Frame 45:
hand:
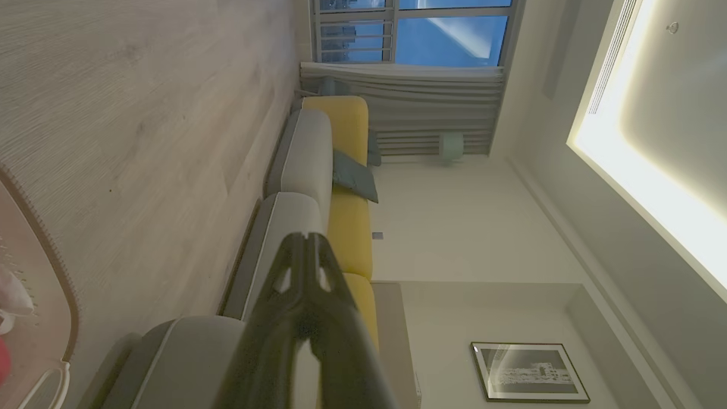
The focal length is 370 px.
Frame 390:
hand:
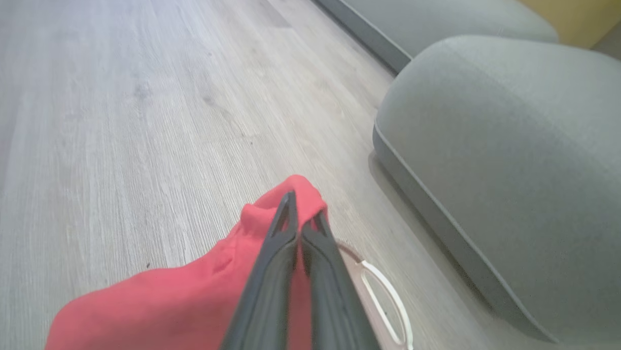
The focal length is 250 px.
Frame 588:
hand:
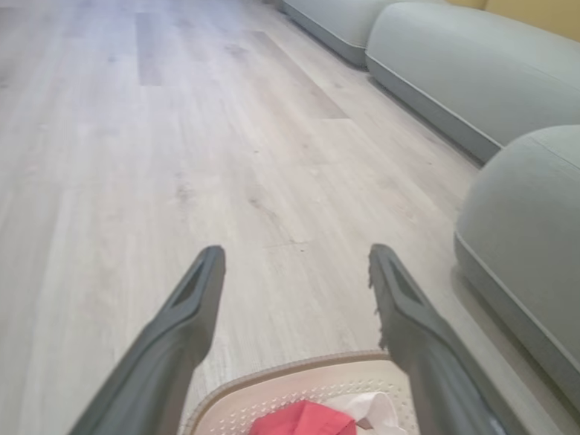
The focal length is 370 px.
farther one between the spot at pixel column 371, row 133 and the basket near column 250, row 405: the spot at pixel column 371, row 133
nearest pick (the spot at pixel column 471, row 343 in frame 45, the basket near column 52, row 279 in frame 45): the basket near column 52, row 279 in frame 45
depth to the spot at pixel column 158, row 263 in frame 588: 0.73m
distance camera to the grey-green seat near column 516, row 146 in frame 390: 0.39m
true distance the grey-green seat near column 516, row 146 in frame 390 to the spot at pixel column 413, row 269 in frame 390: 0.32m
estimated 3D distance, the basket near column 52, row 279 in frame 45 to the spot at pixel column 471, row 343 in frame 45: 2.97m
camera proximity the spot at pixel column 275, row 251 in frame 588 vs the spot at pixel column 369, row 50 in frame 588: the spot at pixel column 275, row 251 in frame 588
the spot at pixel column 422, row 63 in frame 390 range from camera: 0.50m
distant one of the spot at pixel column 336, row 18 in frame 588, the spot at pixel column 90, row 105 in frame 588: the spot at pixel column 336, row 18 in frame 588
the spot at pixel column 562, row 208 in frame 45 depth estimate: 3.99m
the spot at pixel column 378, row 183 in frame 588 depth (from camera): 1.07m
